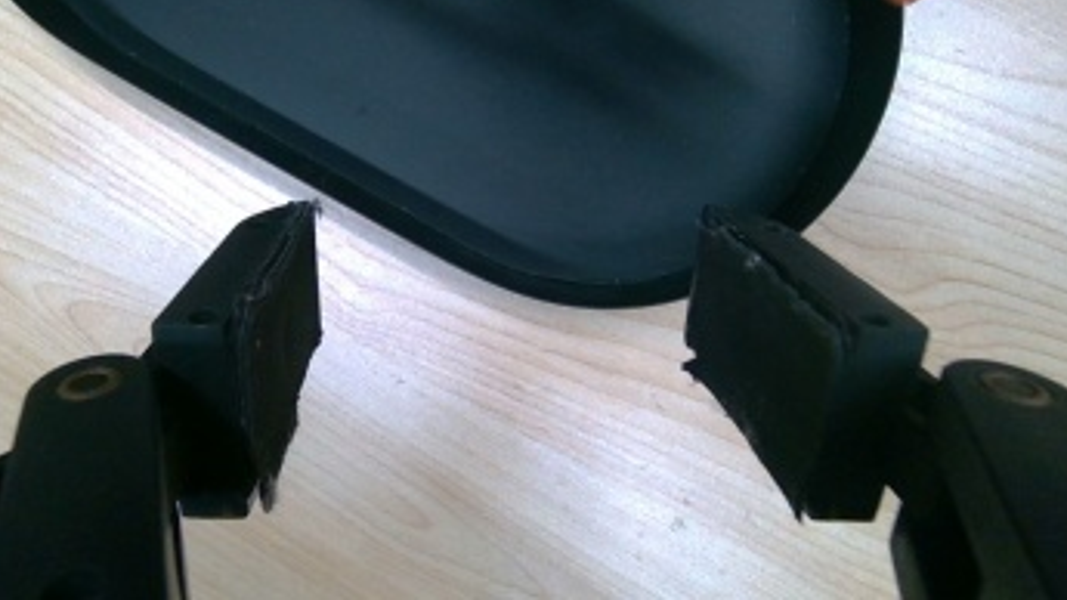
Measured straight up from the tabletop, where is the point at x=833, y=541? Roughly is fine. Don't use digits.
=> zero millimetres
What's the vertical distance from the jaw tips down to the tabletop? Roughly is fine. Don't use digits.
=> one hundred thirteen millimetres
